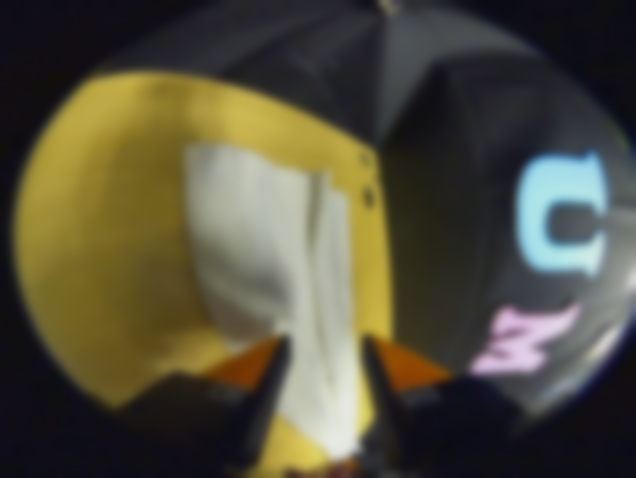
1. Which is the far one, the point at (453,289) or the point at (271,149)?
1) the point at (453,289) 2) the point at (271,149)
1
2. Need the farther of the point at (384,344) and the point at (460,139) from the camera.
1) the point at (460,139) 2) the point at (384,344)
1
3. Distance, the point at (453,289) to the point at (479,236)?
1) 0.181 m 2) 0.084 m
1
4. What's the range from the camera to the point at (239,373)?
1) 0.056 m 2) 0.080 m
2
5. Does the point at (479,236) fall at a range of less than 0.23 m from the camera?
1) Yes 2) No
2
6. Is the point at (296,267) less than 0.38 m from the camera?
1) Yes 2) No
1
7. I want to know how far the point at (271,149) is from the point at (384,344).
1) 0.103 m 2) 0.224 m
2
